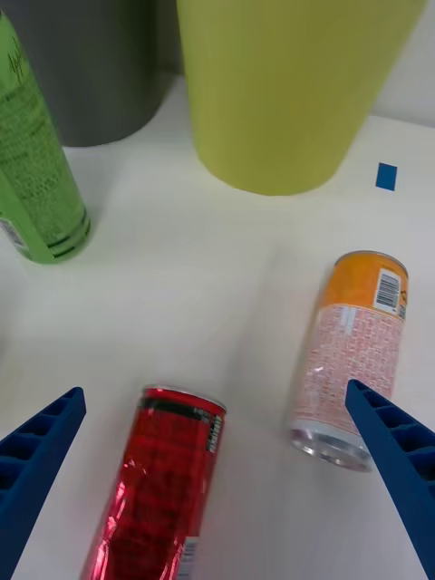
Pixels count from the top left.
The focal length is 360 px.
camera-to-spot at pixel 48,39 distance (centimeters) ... 26.9
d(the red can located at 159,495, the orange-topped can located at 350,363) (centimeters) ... 12.5
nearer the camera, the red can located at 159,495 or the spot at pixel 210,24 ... red can located at 159,495
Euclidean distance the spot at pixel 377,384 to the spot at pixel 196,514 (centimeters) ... 11.7
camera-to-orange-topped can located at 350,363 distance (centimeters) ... 20.6
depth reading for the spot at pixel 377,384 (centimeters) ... 19.8
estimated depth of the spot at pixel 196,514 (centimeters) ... 16.9
